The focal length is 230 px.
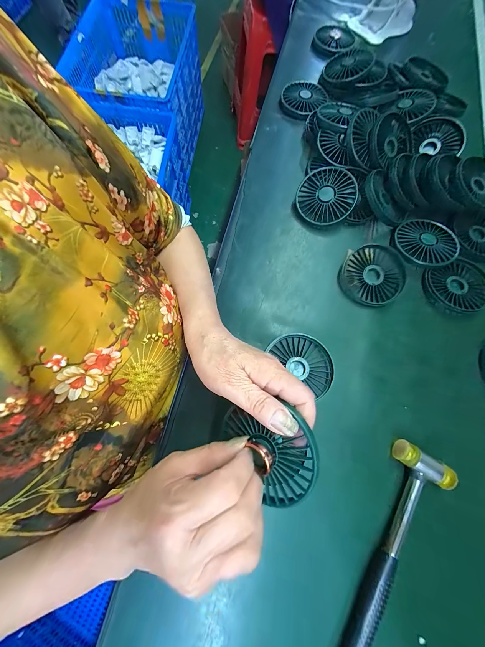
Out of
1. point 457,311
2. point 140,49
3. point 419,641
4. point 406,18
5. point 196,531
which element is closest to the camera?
point 196,531

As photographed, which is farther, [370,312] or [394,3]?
[394,3]

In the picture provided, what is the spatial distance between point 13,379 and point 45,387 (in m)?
0.02

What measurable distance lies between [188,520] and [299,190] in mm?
412

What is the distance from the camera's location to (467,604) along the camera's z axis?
0.23m

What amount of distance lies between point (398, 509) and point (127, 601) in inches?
11.35

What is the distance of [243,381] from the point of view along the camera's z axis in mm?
180

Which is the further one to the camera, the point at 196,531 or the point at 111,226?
the point at 111,226

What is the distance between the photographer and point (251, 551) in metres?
0.14

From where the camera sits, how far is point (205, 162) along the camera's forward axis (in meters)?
1.51

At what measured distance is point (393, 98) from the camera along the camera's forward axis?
410 millimetres

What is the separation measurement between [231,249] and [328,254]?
0.15 m

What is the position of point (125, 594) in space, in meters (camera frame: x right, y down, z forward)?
(-0.114, 0.264, 0.225)

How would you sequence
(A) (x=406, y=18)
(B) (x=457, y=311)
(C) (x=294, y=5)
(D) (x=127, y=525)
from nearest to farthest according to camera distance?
(D) (x=127, y=525)
(B) (x=457, y=311)
(C) (x=294, y=5)
(A) (x=406, y=18)

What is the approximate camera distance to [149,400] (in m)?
0.23

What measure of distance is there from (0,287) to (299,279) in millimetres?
305

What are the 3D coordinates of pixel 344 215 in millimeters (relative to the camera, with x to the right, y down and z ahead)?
(153, -161, 345)

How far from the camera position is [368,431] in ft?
0.93

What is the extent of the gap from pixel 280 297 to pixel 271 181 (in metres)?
0.21

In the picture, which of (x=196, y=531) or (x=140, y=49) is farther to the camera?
(x=140, y=49)

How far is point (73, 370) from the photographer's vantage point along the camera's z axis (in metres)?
0.16

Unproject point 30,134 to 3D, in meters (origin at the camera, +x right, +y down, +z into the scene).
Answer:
(-0.117, -0.104, 0.127)

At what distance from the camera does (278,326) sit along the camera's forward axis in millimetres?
323
